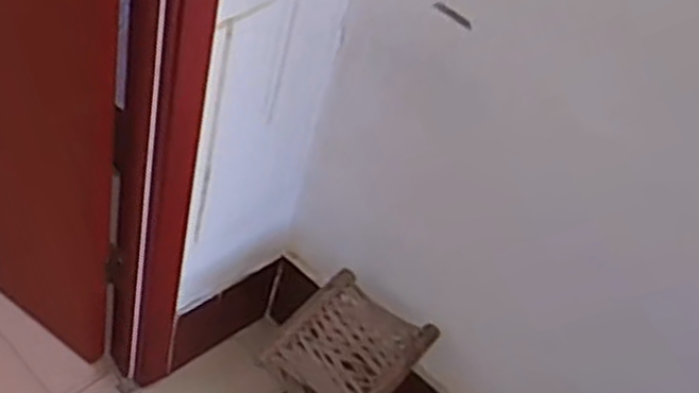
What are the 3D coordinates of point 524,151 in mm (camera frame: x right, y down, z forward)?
(263, -68, 1393)

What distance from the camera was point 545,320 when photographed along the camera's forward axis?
1.509 metres

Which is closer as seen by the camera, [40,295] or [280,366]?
[280,366]

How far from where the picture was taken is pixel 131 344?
1.627 m

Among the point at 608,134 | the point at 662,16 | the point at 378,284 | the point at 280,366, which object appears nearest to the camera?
the point at 662,16

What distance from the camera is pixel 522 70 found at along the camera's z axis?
1294 mm

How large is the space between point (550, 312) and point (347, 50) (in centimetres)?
56.1

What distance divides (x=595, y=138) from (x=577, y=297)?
0.295 m

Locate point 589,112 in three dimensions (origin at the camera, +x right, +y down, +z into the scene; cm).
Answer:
(32.8, -11.6, 127.9)

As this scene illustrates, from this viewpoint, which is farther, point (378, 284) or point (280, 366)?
point (378, 284)

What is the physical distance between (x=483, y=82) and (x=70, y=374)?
100.2 cm

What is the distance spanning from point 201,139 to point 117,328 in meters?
0.528

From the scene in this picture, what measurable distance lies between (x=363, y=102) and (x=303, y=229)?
1.105 feet

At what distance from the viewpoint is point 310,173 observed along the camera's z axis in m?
1.665

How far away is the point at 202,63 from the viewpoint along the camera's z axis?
3.956 ft

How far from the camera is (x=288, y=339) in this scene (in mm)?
1472

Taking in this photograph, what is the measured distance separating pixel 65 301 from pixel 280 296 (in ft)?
1.552

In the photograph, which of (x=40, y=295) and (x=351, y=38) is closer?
(x=351, y=38)

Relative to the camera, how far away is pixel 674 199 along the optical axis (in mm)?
1251

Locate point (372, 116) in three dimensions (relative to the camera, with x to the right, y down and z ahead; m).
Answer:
(0.034, -0.140, 1.532)

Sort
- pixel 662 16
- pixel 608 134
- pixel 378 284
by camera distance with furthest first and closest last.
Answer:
pixel 378 284 > pixel 608 134 > pixel 662 16

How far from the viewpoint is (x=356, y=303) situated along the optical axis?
1589 millimetres

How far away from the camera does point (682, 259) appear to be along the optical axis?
4.240 feet
